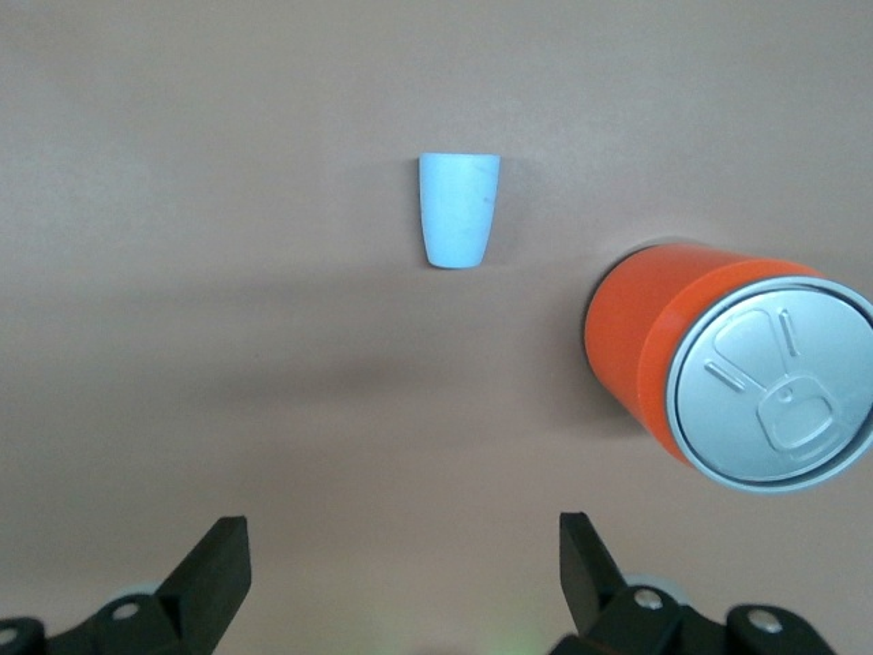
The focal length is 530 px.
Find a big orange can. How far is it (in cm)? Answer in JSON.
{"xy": [722, 374], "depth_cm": 37.3}
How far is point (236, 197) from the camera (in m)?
0.547
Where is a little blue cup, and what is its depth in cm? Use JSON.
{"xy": [457, 208], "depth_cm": 48.2}
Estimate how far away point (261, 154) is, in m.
0.537
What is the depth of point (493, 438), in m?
0.605
